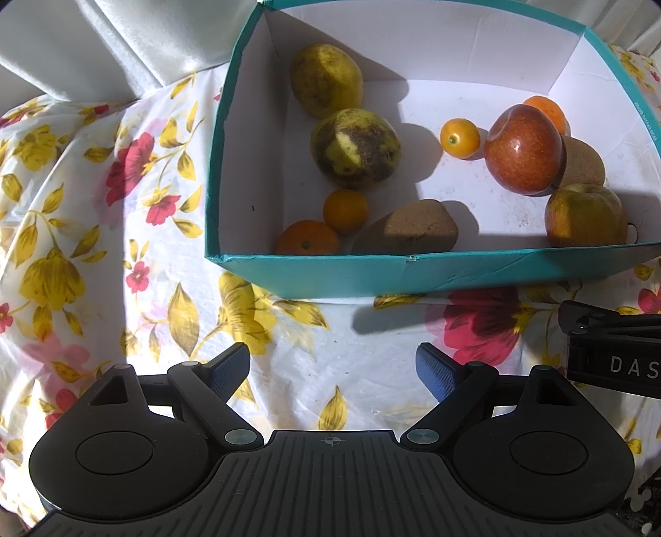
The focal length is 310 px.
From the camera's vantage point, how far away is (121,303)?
234mm

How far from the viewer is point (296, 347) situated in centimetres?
20.8

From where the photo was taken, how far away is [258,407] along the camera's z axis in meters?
0.200

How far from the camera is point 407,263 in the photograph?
0.111m

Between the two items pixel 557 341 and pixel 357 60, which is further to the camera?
pixel 357 60

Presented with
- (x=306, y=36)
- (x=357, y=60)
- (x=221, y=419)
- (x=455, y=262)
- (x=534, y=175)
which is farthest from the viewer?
(x=357, y=60)

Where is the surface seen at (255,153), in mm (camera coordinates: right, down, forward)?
(-47, -73, 176)

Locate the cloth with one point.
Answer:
(124, 248)

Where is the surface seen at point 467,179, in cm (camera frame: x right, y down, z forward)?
(10.7, -7.2, 21.8)

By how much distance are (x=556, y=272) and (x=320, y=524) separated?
7.01 inches

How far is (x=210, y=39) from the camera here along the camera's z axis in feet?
0.793

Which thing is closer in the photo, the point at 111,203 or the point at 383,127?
the point at 383,127

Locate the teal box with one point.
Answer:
[413, 275]

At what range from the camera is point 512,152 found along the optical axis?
0.169m

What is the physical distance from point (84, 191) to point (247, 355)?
0.280m

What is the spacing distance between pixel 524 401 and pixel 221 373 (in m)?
0.098

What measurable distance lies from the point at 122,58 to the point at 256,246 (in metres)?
0.315

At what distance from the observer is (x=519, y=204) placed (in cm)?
20.9

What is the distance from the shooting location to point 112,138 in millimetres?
276
